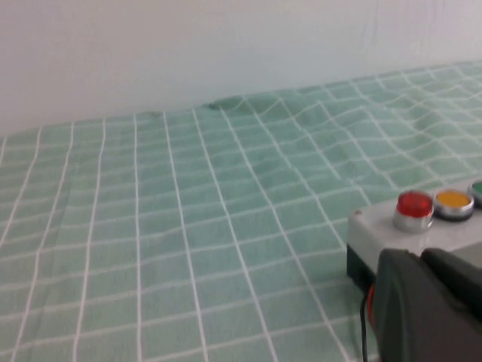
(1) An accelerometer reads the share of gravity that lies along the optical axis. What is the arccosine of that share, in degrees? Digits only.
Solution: 59
